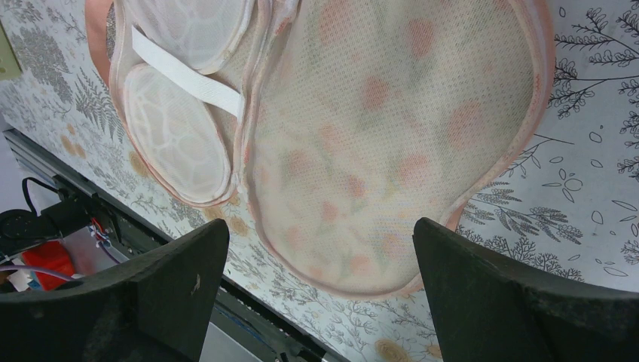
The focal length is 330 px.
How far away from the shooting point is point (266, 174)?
31.5 centimetres

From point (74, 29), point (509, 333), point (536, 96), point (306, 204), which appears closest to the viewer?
point (509, 333)

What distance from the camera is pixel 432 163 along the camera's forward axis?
22.4cm

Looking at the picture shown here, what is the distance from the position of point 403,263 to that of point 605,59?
19.0 cm

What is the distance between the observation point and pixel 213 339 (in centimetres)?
60.5

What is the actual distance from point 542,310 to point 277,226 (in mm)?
289

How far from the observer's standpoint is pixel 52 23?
40.3 cm

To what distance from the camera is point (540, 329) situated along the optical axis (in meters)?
0.06

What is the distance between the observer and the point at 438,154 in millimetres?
219

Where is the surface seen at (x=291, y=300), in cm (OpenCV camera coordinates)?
(-3.9, 14.4, 40.4)

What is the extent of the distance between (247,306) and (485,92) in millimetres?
421

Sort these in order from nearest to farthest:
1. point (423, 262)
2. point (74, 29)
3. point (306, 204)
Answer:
point (423, 262) < point (306, 204) < point (74, 29)

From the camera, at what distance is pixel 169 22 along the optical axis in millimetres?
275

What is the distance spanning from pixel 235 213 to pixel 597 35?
34.2 cm

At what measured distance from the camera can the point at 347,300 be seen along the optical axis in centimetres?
34.5

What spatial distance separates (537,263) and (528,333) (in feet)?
0.61

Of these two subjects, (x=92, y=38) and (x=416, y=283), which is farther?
(x=92, y=38)

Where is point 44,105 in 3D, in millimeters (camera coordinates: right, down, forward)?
(-463, -131, 536)

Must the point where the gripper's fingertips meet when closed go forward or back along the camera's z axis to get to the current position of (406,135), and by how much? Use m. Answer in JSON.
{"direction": "forward", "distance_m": 0.076}

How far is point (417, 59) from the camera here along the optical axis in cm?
19.9

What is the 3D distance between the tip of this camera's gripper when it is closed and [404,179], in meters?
0.11

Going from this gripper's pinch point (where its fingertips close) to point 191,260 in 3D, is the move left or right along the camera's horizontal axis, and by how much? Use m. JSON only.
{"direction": "left", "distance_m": 0.043}

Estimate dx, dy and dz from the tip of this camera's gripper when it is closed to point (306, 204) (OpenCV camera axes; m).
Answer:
(-0.015, 0.001, 0.159)

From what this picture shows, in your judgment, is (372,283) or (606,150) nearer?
(606,150)

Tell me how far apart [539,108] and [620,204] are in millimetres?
72

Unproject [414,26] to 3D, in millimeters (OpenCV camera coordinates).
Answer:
(55, -94, 192)

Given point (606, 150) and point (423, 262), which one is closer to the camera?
point (423, 262)
